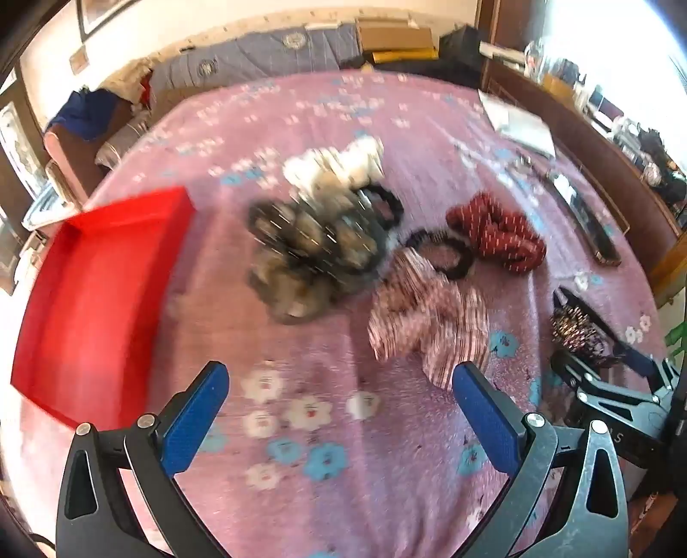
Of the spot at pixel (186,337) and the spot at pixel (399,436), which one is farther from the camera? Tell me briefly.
Probably the spot at pixel (186,337).
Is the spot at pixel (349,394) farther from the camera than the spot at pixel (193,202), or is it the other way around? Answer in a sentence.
The spot at pixel (193,202) is the farther one.
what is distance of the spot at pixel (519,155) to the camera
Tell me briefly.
About 12.2 inches.
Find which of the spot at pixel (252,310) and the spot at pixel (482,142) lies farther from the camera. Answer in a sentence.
The spot at pixel (482,142) is further away.
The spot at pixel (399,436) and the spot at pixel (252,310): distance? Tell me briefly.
Around 5.1 inches, point to point.
